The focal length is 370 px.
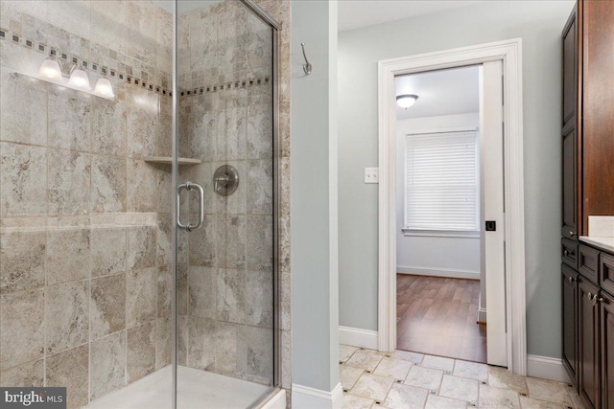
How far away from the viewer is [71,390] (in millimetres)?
1777

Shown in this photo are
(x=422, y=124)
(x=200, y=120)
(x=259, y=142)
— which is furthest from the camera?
(x=422, y=124)

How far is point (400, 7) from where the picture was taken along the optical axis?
258cm

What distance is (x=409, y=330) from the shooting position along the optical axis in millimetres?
3152

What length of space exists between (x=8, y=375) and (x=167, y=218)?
964mm

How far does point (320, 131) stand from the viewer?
1908 millimetres

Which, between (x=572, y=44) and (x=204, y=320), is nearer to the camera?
(x=204, y=320)

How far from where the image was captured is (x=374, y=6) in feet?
8.46

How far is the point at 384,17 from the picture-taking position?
107 inches

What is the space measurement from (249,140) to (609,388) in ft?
5.99

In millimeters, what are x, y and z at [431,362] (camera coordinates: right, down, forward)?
(849, 1082, 2512)

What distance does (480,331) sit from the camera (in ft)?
10.3

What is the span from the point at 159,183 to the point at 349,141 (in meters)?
1.43

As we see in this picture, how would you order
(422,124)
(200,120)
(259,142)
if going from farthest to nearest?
(422,124), (259,142), (200,120)

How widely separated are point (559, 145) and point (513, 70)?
55cm

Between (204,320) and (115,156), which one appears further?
(115,156)

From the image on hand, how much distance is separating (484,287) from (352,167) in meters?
1.84

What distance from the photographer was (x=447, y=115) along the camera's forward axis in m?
5.64

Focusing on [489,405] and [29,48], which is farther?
[489,405]

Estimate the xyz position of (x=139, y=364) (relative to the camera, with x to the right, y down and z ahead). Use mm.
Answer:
(-960, 919, 2107)

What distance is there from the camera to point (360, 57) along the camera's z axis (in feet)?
9.32

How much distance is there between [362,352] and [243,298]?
130 centimetres

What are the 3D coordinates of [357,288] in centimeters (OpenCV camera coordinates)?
(38, 64, 279)
